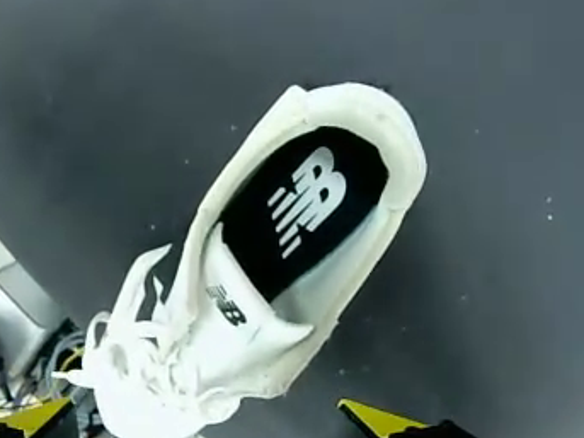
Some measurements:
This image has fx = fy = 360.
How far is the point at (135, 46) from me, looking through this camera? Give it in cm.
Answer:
21.2 centimeters
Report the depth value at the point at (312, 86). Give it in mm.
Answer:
222 millimeters
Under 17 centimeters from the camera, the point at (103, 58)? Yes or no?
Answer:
no
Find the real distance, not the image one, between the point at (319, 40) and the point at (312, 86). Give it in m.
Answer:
0.033 meters
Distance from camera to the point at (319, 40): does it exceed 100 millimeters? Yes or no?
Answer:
yes
